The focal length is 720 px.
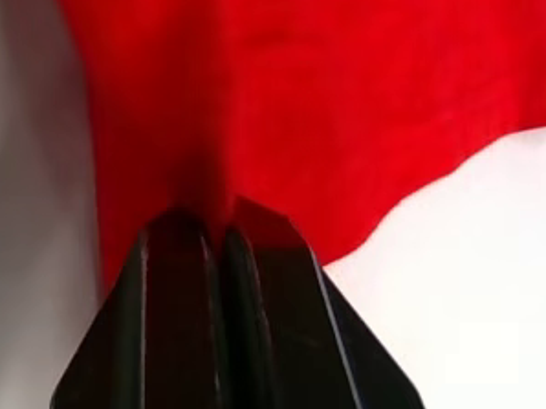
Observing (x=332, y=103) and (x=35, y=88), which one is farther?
(x=332, y=103)

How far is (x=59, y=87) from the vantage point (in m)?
0.095

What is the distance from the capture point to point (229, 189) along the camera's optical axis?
0.292ft

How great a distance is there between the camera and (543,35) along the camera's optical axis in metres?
0.228

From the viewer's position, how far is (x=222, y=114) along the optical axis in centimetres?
9.7

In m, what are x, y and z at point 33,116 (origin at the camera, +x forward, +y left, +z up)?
(0.093, 0.032, 0.012)

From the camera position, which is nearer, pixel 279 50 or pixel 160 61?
pixel 160 61

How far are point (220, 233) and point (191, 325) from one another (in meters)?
0.017

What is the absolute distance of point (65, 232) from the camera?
0.321 feet

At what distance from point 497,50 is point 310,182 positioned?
0.343 feet

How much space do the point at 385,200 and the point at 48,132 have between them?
8.7cm

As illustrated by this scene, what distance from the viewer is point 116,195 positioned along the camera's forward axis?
0.320 feet

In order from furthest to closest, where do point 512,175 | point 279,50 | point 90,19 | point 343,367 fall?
point 512,175
point 279,50
point 90,19
point 343,367

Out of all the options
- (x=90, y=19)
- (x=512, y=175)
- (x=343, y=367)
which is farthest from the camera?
(x=512, y=175)

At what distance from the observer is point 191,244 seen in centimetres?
7.6

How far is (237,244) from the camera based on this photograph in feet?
0.253

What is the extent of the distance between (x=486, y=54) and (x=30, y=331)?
0.518ft

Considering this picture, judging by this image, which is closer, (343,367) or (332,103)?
(343,367)

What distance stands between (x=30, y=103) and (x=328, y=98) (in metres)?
0.064

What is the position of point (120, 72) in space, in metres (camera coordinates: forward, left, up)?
(0.095, 0.021, 0.018)

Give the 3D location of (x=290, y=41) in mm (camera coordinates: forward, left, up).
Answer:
(132, -3, 30)

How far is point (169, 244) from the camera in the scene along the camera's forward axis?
0.248ft

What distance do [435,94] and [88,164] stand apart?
108mm
